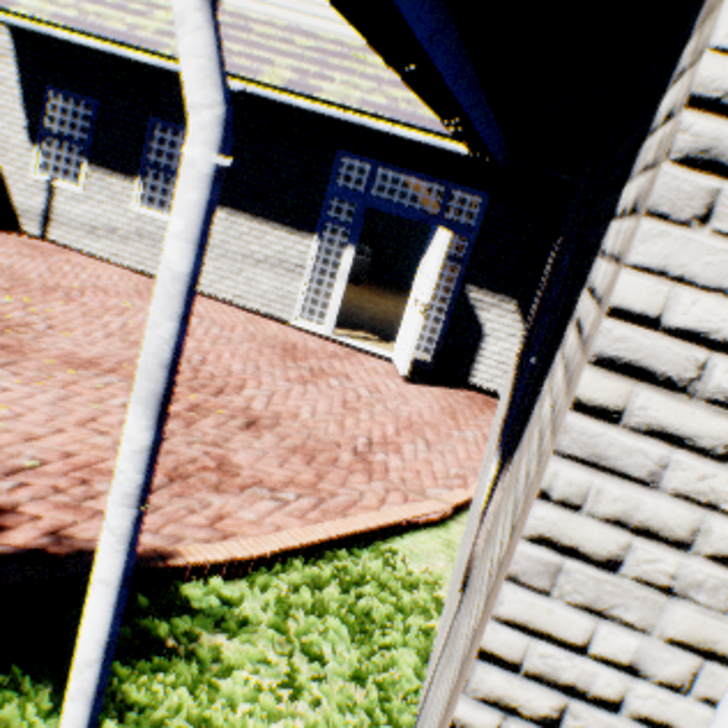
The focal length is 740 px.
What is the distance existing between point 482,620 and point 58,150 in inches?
525

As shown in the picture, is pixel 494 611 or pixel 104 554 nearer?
pixel 494 611

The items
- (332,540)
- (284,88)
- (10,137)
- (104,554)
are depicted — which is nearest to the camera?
(104,554)

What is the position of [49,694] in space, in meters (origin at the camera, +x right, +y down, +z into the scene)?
(-1.38, 1.45, 3.19)

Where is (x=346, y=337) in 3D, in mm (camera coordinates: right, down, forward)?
(-304, -430, 12513)

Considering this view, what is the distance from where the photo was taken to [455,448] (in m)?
8.70

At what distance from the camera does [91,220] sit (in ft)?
42.6

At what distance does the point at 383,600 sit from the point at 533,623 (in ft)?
10.2

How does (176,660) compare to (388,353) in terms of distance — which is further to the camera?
(388,353)

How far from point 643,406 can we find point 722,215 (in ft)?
1.47

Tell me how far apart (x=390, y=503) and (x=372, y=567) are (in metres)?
1.18

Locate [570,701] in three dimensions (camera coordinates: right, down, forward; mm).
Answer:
(524, 863, 1860)

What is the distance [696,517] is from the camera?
171 centimetres

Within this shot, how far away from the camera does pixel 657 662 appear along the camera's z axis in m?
1.79

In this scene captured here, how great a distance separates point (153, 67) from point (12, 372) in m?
6.39

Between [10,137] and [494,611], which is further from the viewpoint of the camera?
[10,137]

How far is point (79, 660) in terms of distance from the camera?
226 centimetres

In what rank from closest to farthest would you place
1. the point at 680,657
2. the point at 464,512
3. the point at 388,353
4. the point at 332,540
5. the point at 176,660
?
the point at 680,657 < the point at 176,660 < the point at 332,540 < the point at 464,512 < the point at 388,353

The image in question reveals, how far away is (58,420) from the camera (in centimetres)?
591

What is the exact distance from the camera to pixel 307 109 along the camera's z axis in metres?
10.4

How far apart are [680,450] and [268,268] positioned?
36.4 ft

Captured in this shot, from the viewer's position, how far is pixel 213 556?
4.59 metres

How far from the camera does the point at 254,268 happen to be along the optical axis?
12437 millimetres
